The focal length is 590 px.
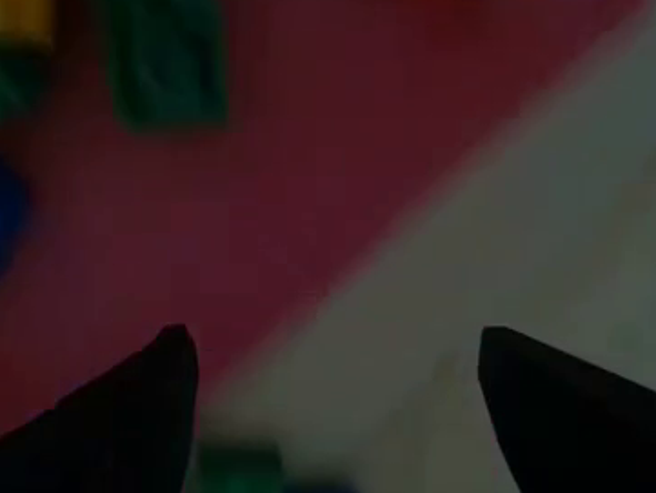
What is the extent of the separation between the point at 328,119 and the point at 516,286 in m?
0.093

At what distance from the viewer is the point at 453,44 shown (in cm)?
19.0

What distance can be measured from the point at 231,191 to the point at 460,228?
8.1 centimetres

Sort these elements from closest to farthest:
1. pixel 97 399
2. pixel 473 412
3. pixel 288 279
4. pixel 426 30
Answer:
pixel 97 399 < pixel 426 30 < pixel 288 279 < pixel 473 412

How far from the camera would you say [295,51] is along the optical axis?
0.604 ft

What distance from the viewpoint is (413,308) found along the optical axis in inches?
8.56

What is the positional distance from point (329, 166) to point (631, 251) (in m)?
0.116

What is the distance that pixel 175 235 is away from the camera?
19.6 cm

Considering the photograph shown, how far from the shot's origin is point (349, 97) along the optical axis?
19.1 cm

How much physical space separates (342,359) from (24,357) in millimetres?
114

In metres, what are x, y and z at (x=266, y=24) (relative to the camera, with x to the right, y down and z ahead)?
(-0.019, -0.068, 0.180)

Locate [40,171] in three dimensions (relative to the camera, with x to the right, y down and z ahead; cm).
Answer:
(-9.3, -2.4, 18.4)

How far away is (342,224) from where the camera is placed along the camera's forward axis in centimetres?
20.4

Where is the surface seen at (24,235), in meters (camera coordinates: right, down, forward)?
(-0.101, -0.004, 0.189)

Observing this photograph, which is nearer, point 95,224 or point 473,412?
point 95,224

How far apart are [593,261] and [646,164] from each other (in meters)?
0.038

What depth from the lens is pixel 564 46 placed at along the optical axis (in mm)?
195

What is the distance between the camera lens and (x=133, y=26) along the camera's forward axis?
153 mm

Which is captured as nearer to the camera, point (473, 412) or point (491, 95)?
point (491, 95)

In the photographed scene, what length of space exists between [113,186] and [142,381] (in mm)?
128

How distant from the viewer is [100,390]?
73 millimetres

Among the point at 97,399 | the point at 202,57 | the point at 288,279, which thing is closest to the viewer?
the point at 97,399

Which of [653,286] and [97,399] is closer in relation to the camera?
[97,399]
